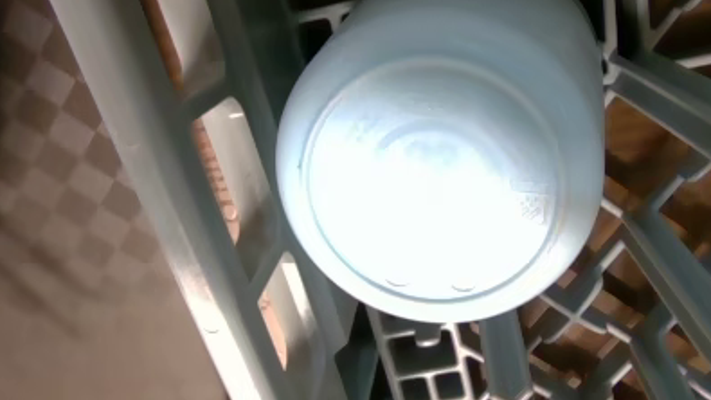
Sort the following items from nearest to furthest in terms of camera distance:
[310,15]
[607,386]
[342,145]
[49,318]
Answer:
[342,145]
[310,15]
[607,386]
[49,318]

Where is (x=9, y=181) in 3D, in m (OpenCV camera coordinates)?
(-0.120, -0.006, 0.223)

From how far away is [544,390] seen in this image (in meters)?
0.217

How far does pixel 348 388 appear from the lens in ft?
0.591

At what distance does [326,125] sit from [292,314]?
0.078 m

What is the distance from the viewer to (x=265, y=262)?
13.9 centimetres

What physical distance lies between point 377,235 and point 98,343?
0.621 ft

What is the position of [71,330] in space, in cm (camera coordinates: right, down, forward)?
(-11.2, 5.3, 24.7)

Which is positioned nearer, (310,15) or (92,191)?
(310,15)

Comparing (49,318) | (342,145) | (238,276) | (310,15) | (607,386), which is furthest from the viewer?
(49,318)

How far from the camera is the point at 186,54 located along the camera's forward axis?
13.9 cm

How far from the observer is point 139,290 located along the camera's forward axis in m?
0.236

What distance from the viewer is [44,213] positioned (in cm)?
22.7

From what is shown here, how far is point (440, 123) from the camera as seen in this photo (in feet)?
0.294

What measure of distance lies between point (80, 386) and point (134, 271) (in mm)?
66

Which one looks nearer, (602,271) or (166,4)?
(166,4)

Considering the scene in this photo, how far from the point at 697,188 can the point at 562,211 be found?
0.135 m

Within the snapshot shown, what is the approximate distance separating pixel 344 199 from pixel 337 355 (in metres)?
0.090

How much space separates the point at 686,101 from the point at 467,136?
6.3 cm

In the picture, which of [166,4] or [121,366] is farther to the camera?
[121,366]

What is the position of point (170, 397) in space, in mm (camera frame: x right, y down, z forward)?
(-78, 84, 256)

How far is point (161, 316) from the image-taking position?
23.9 centimetres

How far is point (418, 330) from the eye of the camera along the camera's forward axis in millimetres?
210
